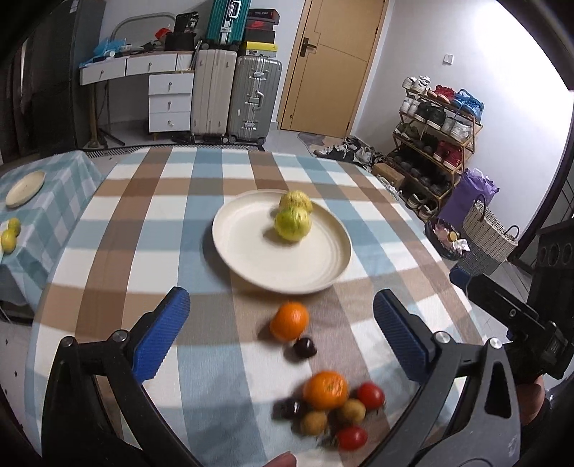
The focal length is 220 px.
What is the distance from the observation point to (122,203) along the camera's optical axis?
314mm

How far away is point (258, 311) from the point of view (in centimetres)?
23.7

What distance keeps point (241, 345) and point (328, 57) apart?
2540 mm

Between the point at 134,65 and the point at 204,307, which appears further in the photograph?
the point at 134,65

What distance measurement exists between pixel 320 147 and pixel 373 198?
1775mm

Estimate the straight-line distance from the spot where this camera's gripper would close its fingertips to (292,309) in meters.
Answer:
0.09

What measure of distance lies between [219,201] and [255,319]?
22.0 centimetres

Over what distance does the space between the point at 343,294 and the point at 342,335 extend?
0.200 feet

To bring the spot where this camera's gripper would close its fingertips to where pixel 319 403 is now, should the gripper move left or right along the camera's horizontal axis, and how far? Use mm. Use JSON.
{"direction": "right", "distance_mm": 33}

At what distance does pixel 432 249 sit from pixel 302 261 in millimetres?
319

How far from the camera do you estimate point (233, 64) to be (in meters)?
1.27

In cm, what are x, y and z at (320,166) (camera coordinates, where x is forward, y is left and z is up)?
(57.4, -10.5, 15.6)

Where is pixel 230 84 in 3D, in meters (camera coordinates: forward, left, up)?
(1.388, 0.379, 1.049)

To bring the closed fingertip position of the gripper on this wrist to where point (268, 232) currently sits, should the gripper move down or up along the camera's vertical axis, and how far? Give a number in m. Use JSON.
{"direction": "up", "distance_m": 0.023}

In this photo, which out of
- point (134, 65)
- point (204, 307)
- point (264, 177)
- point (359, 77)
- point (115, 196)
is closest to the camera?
point (204, 307)

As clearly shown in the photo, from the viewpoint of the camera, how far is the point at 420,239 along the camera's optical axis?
1.385 ft

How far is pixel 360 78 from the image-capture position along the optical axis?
2.05 metres

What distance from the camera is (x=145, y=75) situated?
4.523ft

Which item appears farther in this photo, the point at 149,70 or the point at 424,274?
the point at 149,70

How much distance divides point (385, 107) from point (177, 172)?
2.38m

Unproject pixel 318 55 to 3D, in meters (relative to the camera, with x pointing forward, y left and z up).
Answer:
(1.768, -0.379, 1.754)

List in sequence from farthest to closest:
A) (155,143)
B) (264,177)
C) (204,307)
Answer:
1. (155,143)
2. (264,177)
3. (204,307)

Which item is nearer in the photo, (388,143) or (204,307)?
(204,307)

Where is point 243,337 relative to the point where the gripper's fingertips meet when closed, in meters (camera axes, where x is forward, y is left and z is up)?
(0.079, 0.039, -0.083)

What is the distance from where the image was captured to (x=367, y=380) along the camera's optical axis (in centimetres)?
18.7

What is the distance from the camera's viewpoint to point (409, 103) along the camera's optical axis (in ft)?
4.42

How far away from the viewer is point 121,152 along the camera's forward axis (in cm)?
132.3
